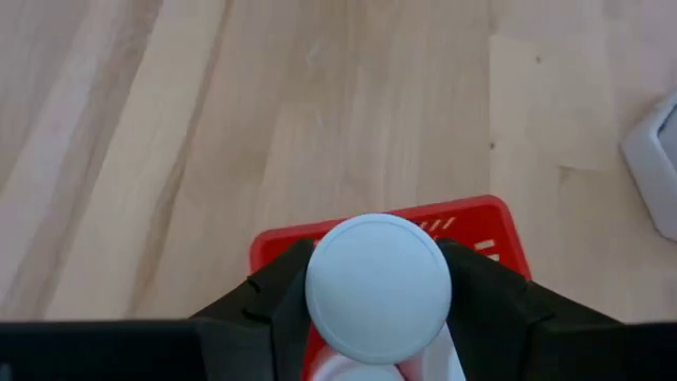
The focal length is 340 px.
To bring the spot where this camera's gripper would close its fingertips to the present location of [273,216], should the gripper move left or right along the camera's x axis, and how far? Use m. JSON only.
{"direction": "left", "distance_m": 0.049}

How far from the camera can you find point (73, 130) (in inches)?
8.00

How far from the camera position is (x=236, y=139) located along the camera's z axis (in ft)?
0.690

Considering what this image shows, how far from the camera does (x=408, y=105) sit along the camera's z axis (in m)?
0.228

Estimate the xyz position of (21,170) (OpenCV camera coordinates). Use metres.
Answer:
(-0.181, -0.013, 0.193)

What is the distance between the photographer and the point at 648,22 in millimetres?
272

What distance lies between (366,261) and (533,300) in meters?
0.035

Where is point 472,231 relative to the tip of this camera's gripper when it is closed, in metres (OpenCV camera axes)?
(0.049, -0.001, 0.047)

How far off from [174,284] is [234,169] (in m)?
0.071

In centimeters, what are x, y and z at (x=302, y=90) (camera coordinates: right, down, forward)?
(-2.5, -6.7, 22.5)

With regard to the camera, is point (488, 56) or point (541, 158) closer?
point (541, 158)

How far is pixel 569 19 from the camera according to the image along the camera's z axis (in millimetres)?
266

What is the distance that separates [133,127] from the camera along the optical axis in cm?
20.7

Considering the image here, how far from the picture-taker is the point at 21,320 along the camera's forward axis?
0.568 ft

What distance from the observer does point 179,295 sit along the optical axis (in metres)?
0.180

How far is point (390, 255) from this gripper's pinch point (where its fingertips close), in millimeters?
28

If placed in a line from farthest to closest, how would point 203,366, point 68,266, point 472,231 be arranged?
point 68,266 > point 472,231 > point 203,366

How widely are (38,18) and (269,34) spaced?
15.0 centimetres

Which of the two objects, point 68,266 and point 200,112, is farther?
point 200,112

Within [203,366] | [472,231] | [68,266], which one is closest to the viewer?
[203,366]

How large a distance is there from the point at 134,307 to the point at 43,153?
107 millimetres

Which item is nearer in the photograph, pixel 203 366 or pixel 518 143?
pixel 203 366

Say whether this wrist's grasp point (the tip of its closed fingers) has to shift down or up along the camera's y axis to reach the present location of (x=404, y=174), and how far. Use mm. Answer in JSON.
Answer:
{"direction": "up", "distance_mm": 30}

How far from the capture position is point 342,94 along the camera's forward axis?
0.226 meters

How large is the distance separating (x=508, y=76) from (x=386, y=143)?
0.107 metres

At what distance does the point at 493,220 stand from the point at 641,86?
0.207 metres

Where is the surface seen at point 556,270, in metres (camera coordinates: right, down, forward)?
(0.129, 0.046, 0.203)
